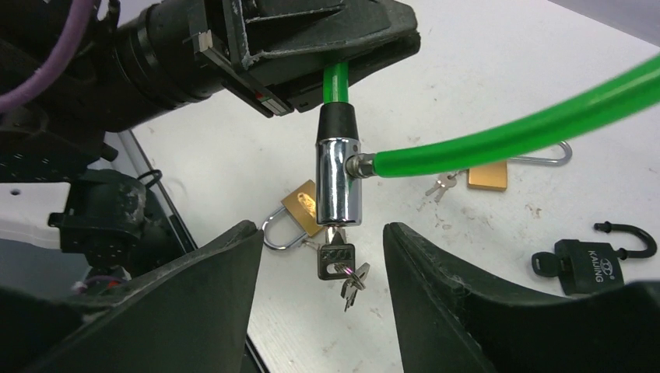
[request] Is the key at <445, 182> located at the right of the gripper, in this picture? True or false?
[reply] True.
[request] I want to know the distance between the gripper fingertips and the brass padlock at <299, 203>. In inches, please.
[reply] 11 inches.
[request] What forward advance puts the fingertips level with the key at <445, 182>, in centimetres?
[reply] 20 centimetres.
